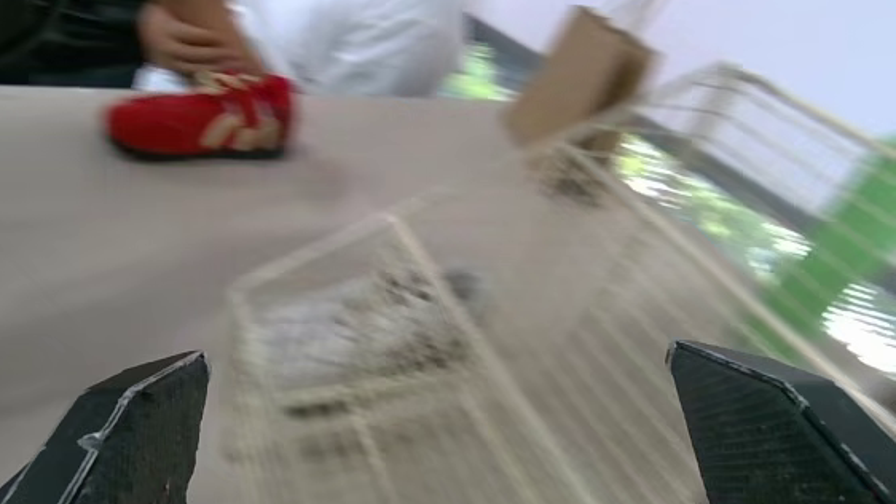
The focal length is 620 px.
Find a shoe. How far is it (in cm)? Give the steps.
Pixel: (235, 115)
Edges: (106, 116), (294, 116)
Span in pixels = 294 - 106 = 188 px
Actual span ≈ 14.8 cm
Depth = focal length · actual span / span in pixels = 620 · 14.8 / 188 = 48.8 cm
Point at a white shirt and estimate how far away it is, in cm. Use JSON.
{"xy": [348, 11], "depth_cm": 80.0}
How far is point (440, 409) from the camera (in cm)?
36.6
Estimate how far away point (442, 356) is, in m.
0.357
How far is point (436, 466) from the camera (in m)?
0.340
